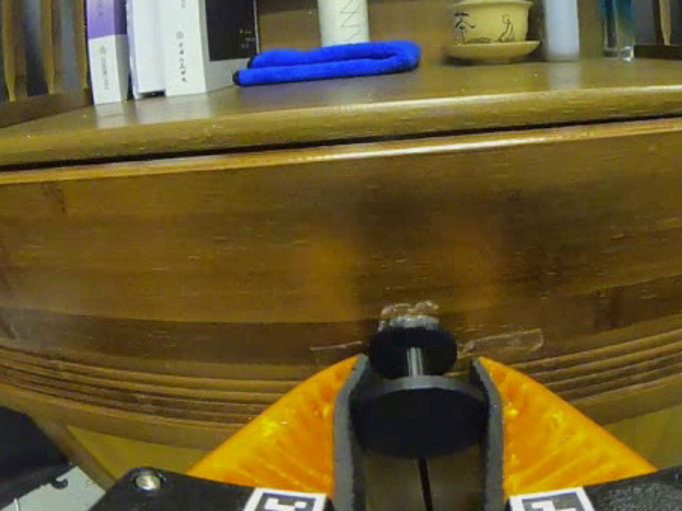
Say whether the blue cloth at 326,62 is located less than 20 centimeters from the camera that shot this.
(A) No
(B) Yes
A

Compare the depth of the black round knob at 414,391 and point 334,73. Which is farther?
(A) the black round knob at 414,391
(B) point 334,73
B

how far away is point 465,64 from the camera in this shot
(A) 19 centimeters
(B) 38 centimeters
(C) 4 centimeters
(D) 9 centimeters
B

